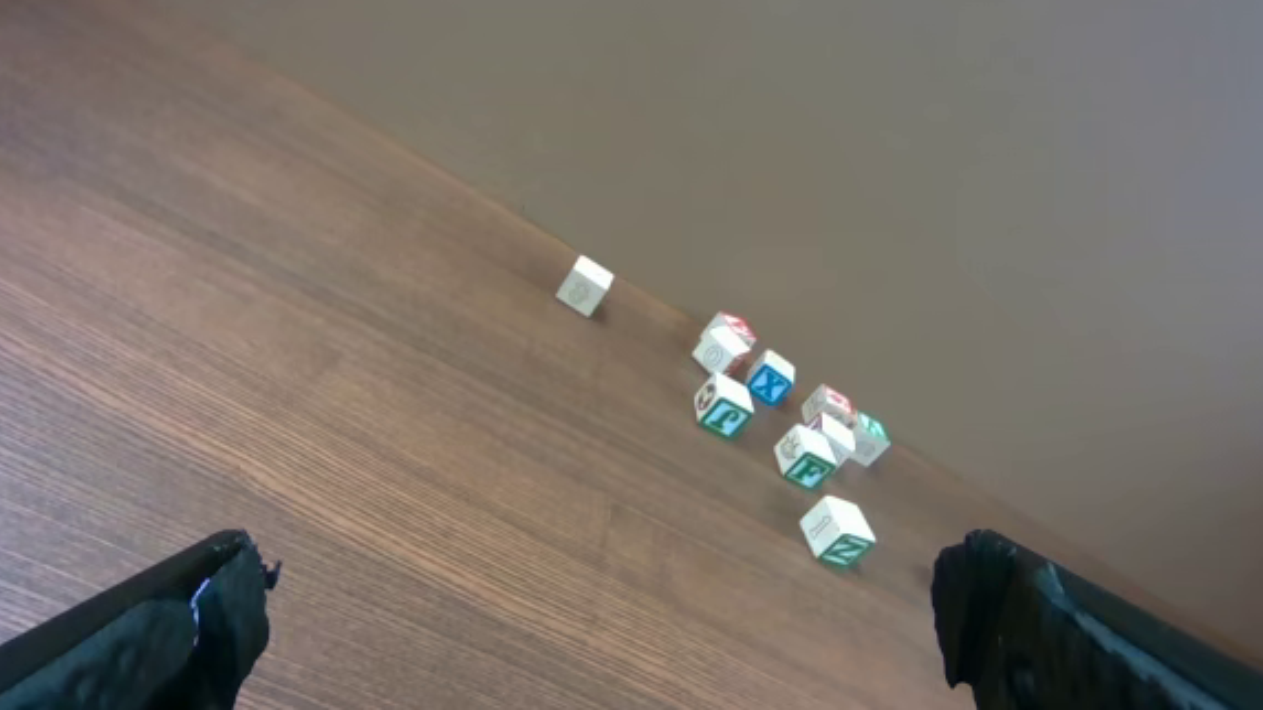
Q: Estimate the width of the pale wooden cube located at (810, 464): is it above 0.07 m?
A: No.
Q: If the pale wooden cube located at (810, 464) marks the destination, how far should the green-faced cube located at (838, 532) travel left/right, up/down and forward/back as the camera sees it? Use m. A rough figure will do. Use signs: + is right and up and forward.
A: +0.00, +0.03, +0.07
Q: With an aperture of 0.02 m, is the gripper too narrow for the green-faced cube located at (838, 532)?
A: Yes.
